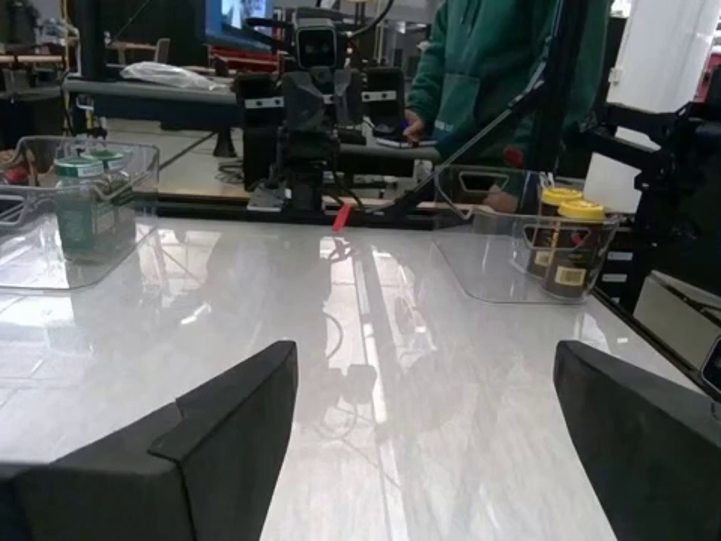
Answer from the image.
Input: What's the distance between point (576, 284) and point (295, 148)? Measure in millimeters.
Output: Roughly 420 millimeters in a straight line.
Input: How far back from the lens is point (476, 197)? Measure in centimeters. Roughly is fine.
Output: It's about 75 centimeters away.
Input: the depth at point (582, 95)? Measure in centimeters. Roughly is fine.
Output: Estimated at 76 centimeters.
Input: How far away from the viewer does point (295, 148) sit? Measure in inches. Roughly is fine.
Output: The depth is 28 inches.
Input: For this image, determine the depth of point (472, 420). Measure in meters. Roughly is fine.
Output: The depth is 0.36 meters.
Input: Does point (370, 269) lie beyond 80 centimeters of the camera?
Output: no
